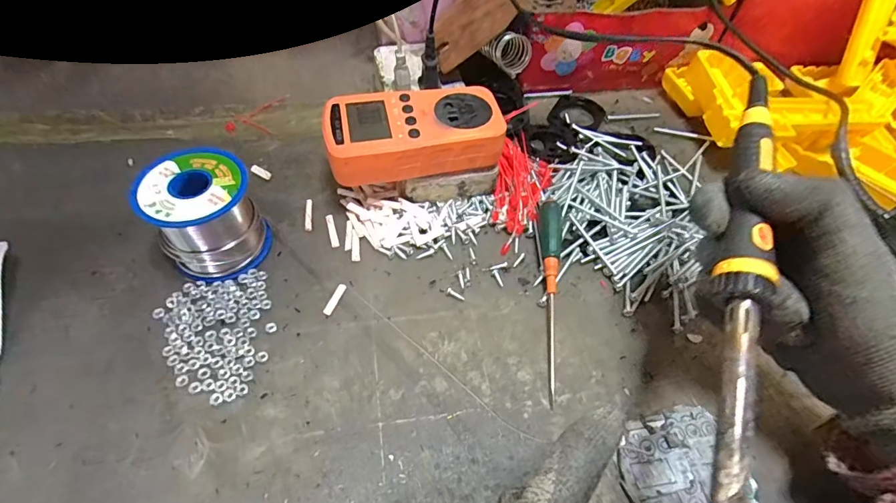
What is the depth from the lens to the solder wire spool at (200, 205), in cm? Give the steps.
Edges: (175, 151), (224, 279)
True size parallel to the image plane ≈ 9.2 cm
Apparent size = sqrt((224 - 175)^2 + (279 - 151)^2) = 137 px
Focal length ≈ 440 px
Distance from the camera = focal length * true size / apparent size = 440 * 9.2 / 137 = 29.5 cm
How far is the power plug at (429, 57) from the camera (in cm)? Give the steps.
Edges: (428, 33), (435, 88)
True size parallel to the image plane ≈ 4.8 cm
Apparent size = sqrt((435 - 428)^2 + (88 - 33)^2) = 55 px
Distance from the camera = focal length * true size / apparent size = 440 * 4.8 / 55 = 38.4 cm
